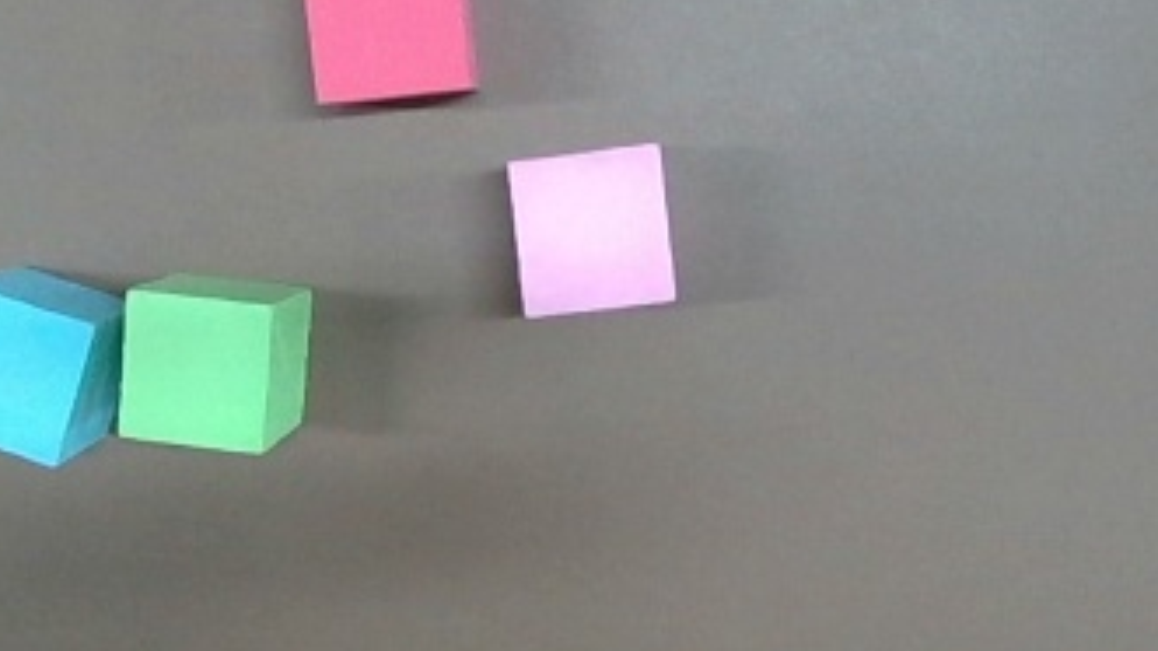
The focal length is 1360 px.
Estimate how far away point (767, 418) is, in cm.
59.1
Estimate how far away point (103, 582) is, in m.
0.605
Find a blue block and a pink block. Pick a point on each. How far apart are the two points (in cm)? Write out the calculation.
Blue block: at (29, 348), depth ≈ 53.3 cm
Pink block: at (386, 5), depth ≈ 52.2 cm
Gap in the image plane ≈ 19.5 cm
Depth gap = 53.3 − 52.2 = 1.1 cm
Distance = √(gap in the image plane² + depth gap²) = √(19.5² + 1.1²) = 19.5 cm
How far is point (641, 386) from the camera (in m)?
0.591
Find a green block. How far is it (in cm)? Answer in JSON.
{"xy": [215, 348], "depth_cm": 52.9}
